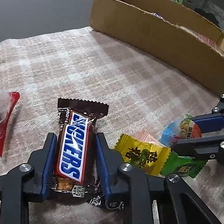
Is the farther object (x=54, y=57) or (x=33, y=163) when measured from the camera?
(x=54, y=57)

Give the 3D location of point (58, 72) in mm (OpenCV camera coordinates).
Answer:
(-55, -41, 156)

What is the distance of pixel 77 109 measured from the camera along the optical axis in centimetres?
12.0

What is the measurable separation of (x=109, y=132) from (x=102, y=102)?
3.2 cm

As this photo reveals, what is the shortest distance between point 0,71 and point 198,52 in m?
0.242

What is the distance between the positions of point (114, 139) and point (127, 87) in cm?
6.2

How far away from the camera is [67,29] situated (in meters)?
0.590

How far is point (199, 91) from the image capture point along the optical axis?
0.686ft

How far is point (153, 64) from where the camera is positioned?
20.9 cm

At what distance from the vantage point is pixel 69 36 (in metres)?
0.198

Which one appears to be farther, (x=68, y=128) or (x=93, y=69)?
(x=93, y=69)

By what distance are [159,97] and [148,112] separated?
0.029 m

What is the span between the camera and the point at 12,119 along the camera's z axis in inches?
4.54

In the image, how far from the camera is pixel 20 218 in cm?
4.3

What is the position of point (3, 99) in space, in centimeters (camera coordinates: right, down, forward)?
(-8.2, -0.8, 10.0)

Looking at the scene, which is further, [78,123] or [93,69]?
[93,69]

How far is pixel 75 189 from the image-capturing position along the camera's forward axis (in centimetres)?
9.0

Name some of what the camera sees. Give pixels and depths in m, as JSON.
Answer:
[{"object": "yellow packet", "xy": [141, 154], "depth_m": 0.119}, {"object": "green packet", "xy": [183, 166], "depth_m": 0.120}]
